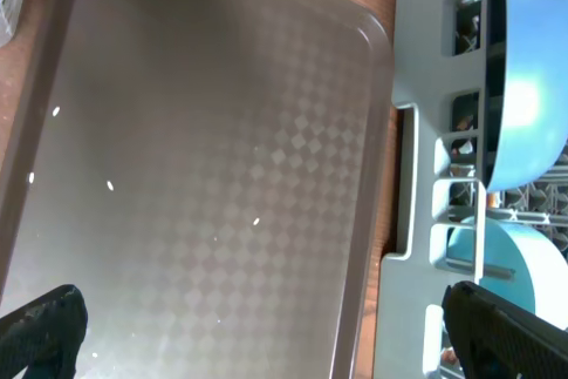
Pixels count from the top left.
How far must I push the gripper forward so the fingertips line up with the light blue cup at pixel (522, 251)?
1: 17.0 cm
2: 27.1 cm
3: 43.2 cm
1: 17.0 cm
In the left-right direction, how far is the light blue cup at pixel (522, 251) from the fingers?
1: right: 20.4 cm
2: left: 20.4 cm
1: right: 20.4 cm
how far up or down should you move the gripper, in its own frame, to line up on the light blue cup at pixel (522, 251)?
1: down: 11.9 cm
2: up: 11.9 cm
1: down: 11.9 cm
